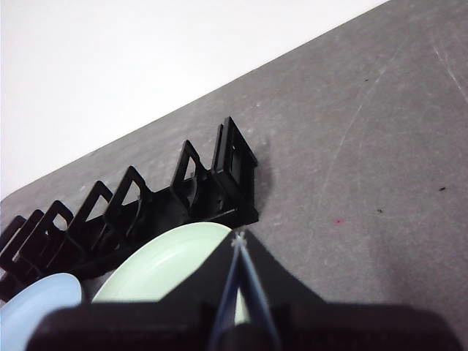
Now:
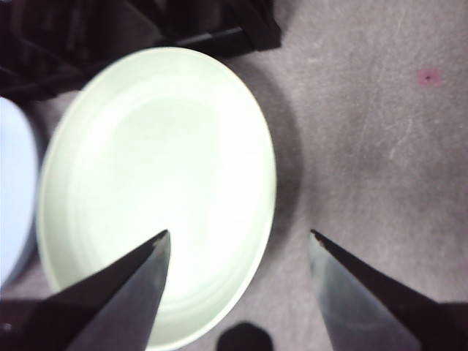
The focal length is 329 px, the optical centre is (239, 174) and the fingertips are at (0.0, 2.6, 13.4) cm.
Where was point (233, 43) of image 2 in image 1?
[230, 218]
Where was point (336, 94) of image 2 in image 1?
[291, 237]
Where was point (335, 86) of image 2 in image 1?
[289, 234]
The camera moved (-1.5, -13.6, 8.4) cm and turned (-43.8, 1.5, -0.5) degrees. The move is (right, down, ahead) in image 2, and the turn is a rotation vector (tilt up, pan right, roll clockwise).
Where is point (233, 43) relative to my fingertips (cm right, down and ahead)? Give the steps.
Same point in image 1: (230, 218)
Lens distortion: small
Without the rotation = (230, 218) rotated by (43.8, -1.5, 0.5) degrees = (219, -67)
Disparity in y = -67 − 43 = -110 px
Pixels from centre = -67 − 174 = -241 px
Depth = (focal length × move down − pixels from centre × move ahead) / disparity = (329 × (-13.6) − (-241) × 8.4) / (-110) = (-4474.4 − (-2024.4)) / (-110) = -2450 / (-110) = 22.3 cm
Right of the camera = (x − centre x) × depth / focal length = (233 − 239) × 22.3 / 329 = -0.4 cm
Down from the camera = (y − centre y) × depth / focal length = (43 − 174) × 22.3 / 329 = -8.9 cm
From the fingertips = (right, down, depth) − fingertips = (-0.4, -8.9, 22.3) − (0.0, 2.6, 13.4) = (-0.4, -11.5, 8.9) cm
Would the fingertips close on that exact spot? no
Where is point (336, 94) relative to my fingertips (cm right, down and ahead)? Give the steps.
Same point in image 1: (291, 237)
Lens distortion: small
Without the rotation = (291, 237) rotated by (43.8, -1.5, 0.5) degrees = (290, -38)
Disparity in y = -38 − 94 = -132 px
Pixels from centre = -38 − 174 = -212 px
Depth = (focal length × move down − pixels from centre × move ahead) / disparity = (329 × (-13.6) − (-212) × 8.4) / (-132) = (-4474.4 − (-1780.8)) / (-132) = -2693.6 / (-132) = 20.4 cm
Right of the camera = (x − centre x) × depth / focal length = (336 − 239) × 20.4 / 329 = 6.0 cm
Down from the camera = (y − centre y) × depth / focal length = (94 − 174) × 20.4 / 329 = -5.0 cm
From the fingertips = (right, down, depth) − fingertips = (6.0, -5.0, 20.4) − (0.0, 2.6, 13.4) = (6.0, -7.6, 7.0) cm
Would the fingertips close on that exact spot? no
